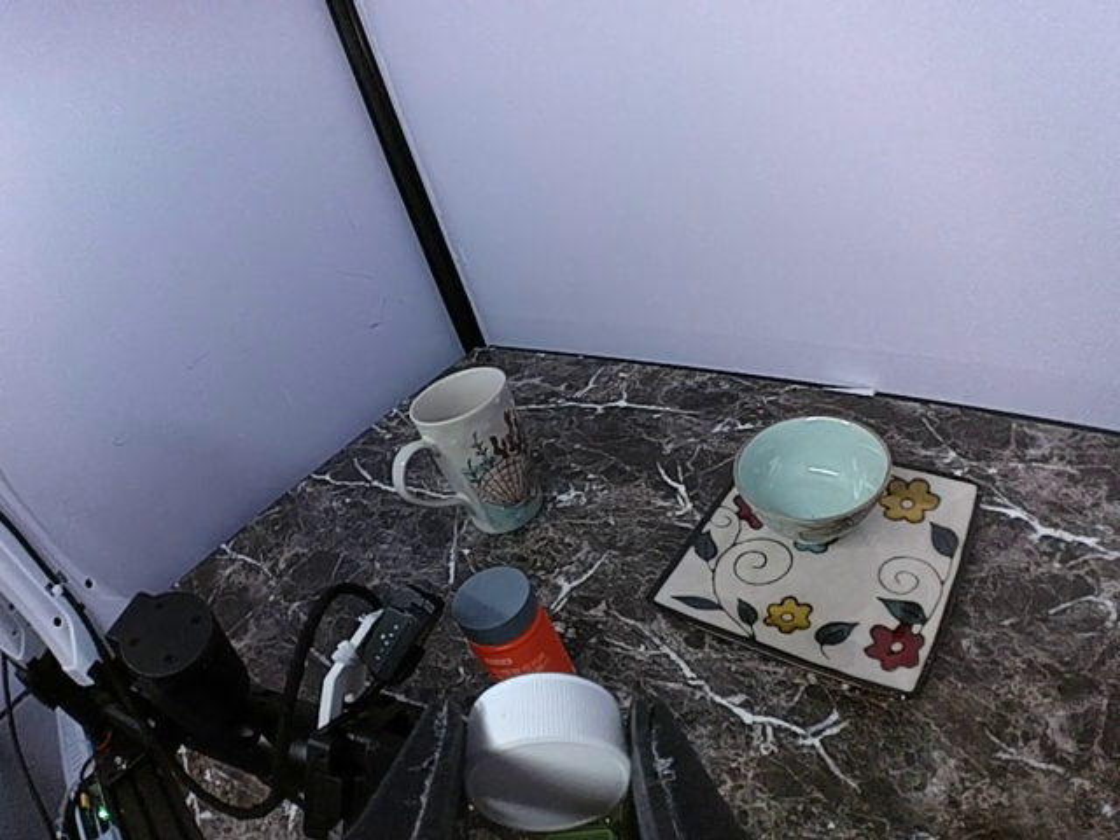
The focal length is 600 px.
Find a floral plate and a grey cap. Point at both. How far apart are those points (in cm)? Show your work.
Floral plate: pixel (849, 608), depth ≈ 36.4 cm
Grey cap: pixel (496, 604), depth ≈ 34.5 cm
Gap across the image ≈ 24.1 cm
Depth gap = 36.4 - 34.5 = 1.9 cm
Distance = sqrt(gap across the image^2 + depth gap^2) = sqrt(24.1^2 + 1.9^2) = 24.2 cm
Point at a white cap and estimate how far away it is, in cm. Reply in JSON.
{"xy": [546, 742], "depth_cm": 8.0}
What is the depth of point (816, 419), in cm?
44.6
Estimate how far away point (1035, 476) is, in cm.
39.1
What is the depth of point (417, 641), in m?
0.302
